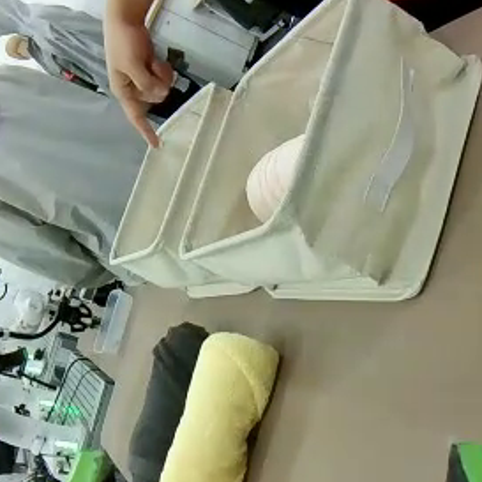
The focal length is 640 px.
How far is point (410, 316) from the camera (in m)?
0.481
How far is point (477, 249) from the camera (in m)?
0.436
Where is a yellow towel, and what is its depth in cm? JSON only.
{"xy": [233, 373], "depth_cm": 60.7}
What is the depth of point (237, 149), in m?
0.696
